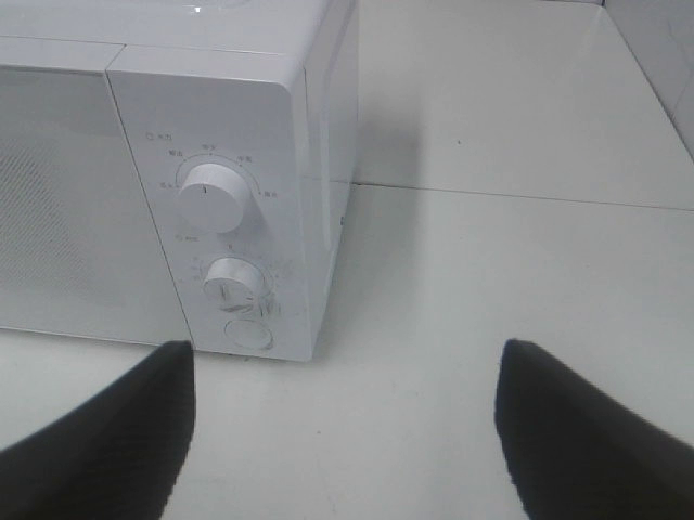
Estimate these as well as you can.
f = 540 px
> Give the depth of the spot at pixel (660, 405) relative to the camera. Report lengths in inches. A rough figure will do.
17 in
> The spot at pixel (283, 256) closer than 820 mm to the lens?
yes
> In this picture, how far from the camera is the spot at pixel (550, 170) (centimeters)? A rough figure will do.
64 cm
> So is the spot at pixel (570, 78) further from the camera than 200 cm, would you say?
no
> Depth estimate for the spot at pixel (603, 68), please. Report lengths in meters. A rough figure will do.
0.83 m
